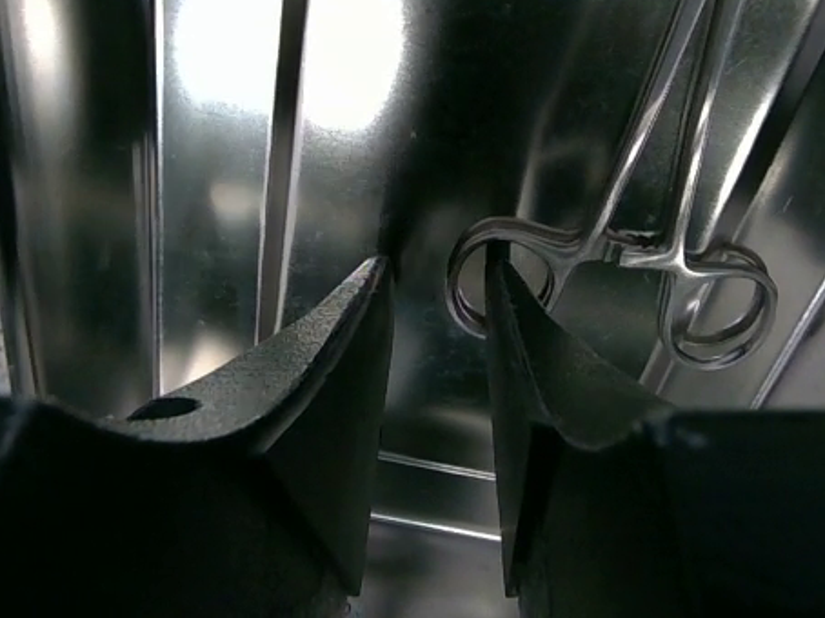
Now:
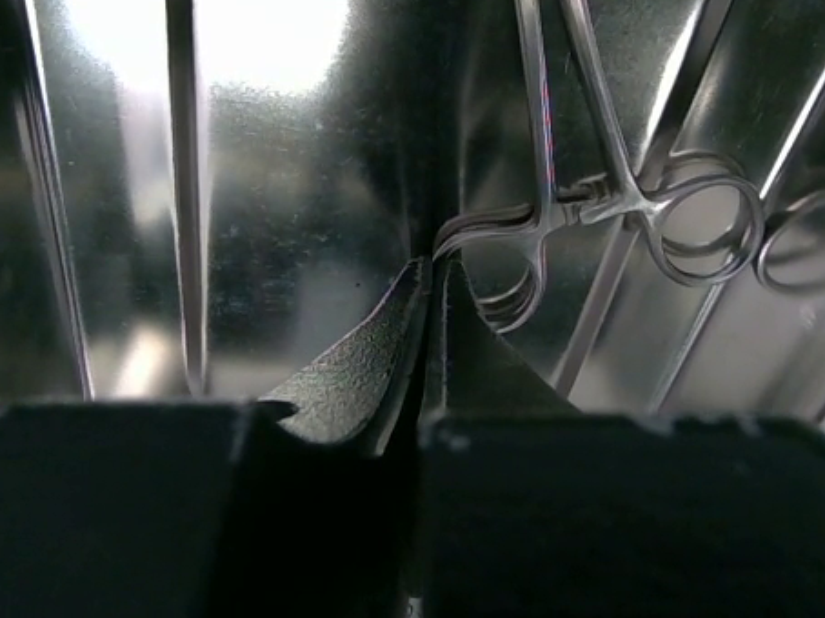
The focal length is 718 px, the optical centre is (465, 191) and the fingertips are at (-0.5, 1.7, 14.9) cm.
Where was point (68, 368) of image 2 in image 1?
[142, 359]
